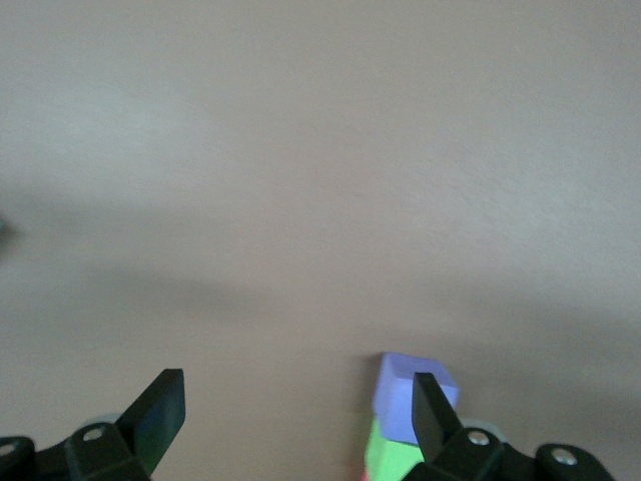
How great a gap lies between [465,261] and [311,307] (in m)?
0.17

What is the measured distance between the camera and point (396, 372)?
35.7 centimetres

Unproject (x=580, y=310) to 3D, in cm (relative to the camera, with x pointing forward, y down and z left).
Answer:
(40.7, 6.9, -27.2)

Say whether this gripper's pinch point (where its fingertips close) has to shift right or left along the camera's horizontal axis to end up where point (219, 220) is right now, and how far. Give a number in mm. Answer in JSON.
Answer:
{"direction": "left", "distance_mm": 96}

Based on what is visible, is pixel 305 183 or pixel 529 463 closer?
pixel 529 463

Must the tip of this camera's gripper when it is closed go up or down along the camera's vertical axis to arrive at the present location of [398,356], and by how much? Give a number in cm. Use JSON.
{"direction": "down", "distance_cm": 5.4}

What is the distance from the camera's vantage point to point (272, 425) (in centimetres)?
42.0

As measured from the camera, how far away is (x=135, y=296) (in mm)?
405

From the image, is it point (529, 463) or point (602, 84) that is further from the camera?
point (602, 84)

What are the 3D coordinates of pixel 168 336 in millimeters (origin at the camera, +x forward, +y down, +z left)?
(410, 97, 164)

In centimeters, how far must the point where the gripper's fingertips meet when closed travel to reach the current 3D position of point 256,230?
25.3

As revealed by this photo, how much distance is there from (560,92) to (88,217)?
19.46 inches

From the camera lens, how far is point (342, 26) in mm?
378

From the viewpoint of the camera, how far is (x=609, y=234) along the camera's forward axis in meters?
0.40

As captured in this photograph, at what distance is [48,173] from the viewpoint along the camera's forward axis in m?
0.39

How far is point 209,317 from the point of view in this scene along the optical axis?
408 millimetres

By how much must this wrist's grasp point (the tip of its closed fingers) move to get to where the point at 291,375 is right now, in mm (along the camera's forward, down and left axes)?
(250, 77, 24)

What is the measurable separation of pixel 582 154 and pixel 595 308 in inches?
6.34

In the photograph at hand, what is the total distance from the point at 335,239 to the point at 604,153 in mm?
287

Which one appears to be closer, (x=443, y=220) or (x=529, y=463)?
(x=529, y=463)

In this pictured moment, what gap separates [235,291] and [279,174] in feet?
0.42

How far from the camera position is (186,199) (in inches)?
15.56

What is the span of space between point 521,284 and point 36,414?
539 mm

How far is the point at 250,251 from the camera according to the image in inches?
15.77

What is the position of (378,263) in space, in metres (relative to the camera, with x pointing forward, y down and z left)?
(0.402, 0.019, -0.056)
